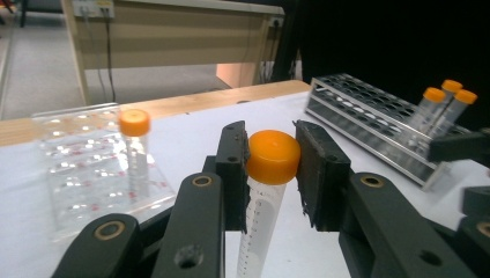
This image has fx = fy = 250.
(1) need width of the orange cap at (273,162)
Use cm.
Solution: about 1.9 centimetres
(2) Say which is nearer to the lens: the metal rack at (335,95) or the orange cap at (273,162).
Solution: the orange cap
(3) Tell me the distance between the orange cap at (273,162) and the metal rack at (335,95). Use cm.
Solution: about 42.1 centimetres
